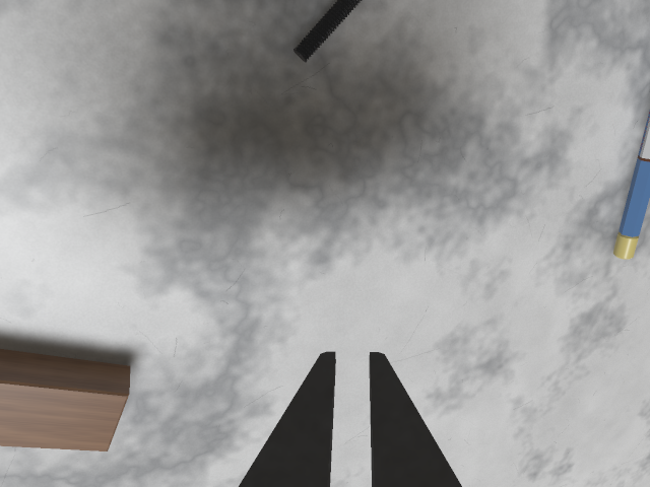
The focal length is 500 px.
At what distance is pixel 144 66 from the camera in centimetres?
15.8

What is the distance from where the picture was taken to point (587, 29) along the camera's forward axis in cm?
20.0

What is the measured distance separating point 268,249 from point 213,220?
0.080ft

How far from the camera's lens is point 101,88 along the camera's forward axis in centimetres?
15.8

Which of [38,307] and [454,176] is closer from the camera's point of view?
[38,307]

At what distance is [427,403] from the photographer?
0.262 meters

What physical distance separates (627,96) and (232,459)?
0.818ft

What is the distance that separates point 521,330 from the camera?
26.3 cm

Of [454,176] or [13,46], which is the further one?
[454,176]

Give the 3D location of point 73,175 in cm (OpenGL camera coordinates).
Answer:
(-8.0, 2.2, -16.5)

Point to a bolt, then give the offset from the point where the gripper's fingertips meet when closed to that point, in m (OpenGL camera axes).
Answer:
(324, 27), offset (-0.008, 0.104, -0.018)

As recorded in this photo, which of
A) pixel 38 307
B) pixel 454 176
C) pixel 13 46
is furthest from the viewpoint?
pixel 454 176

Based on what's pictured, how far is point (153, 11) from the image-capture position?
153mm

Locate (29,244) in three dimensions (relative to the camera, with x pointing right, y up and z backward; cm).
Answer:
(-9.6, 0.0, -17.0)

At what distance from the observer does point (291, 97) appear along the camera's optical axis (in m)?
0.176

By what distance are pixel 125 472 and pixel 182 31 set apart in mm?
179

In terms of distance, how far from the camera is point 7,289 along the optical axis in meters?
0.174

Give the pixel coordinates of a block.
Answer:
(23, 399)

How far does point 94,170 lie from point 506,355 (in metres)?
0.218
